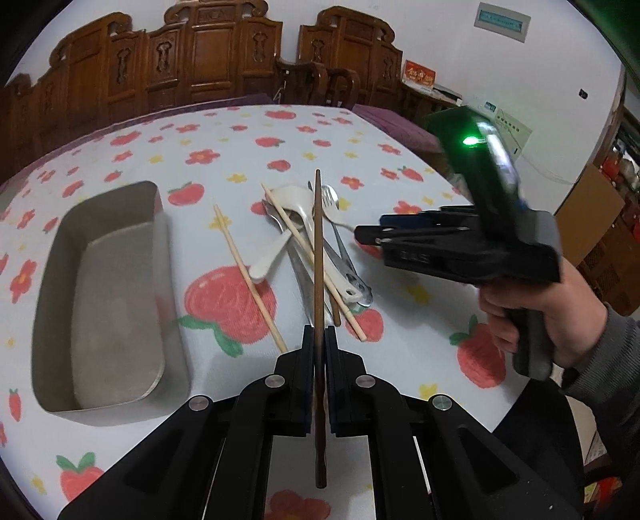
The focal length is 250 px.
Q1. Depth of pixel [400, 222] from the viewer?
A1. 226 millimeters from the camera.

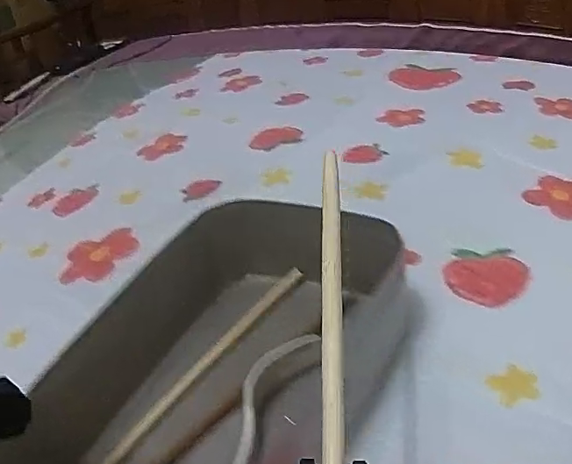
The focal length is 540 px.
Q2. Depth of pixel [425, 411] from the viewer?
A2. 227 millimeters from the camera.

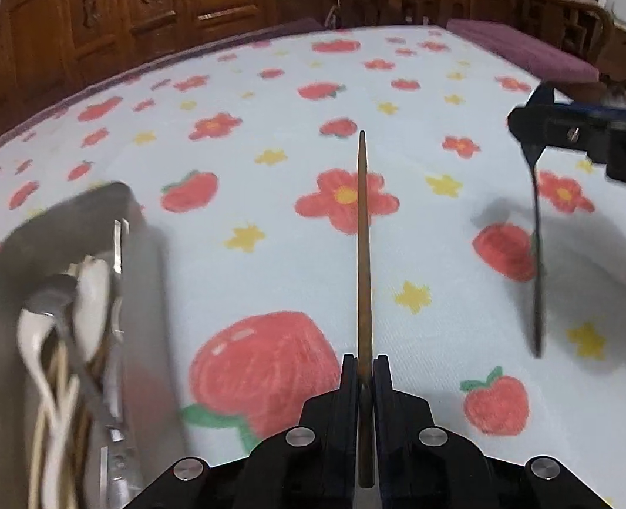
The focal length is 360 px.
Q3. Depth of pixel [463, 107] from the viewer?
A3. 343 millimeters from the camera.

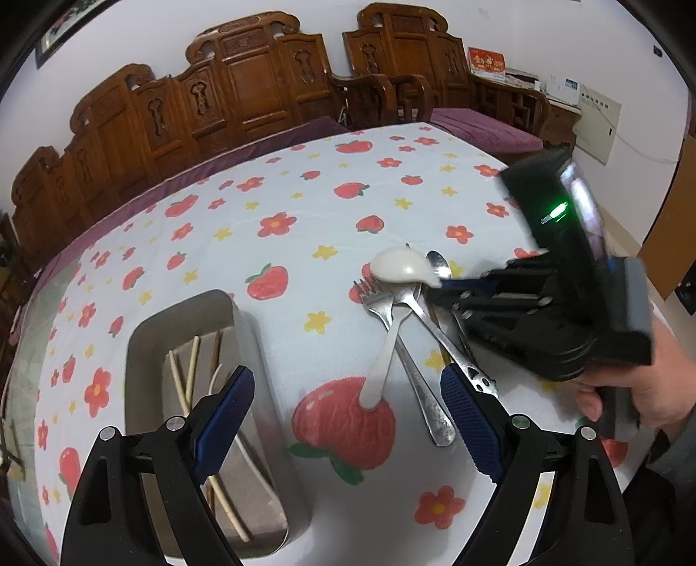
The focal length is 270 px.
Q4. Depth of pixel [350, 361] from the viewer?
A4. 219 millimeters from the camera.

